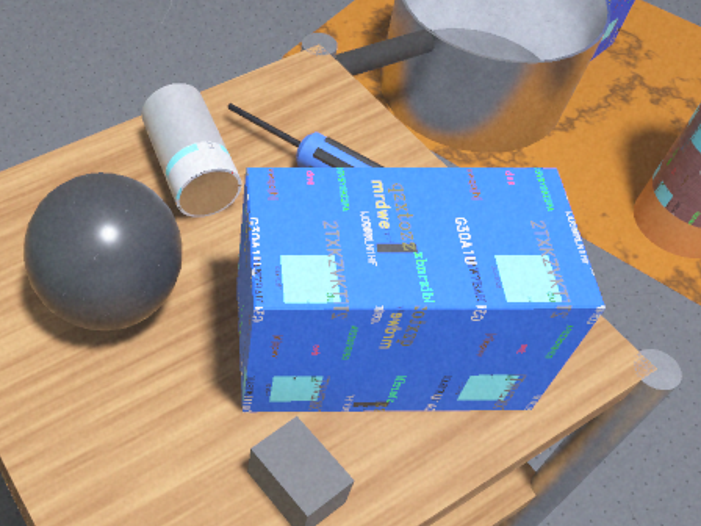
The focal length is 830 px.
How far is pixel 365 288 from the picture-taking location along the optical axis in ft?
0.970

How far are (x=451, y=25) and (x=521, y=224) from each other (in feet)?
2.319

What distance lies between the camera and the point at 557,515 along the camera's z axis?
651 mm

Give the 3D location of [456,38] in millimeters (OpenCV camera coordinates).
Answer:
(114, -250, 976)

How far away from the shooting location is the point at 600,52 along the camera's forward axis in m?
0.993

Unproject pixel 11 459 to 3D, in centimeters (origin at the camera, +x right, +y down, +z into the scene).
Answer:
(-13.5, 7.9, 31.5)

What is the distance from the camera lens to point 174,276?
1.109ft

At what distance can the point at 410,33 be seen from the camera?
78.7 centimetres

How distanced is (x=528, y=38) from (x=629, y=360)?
0.651 m

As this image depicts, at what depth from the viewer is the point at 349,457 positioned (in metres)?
0.341

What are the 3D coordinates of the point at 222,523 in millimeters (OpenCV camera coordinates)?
(-49, 100, 315)

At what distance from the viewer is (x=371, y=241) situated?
0.309 metres

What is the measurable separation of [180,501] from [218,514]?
16 millimetres

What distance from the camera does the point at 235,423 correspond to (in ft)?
1.119

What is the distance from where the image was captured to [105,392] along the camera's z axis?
339 millimetres
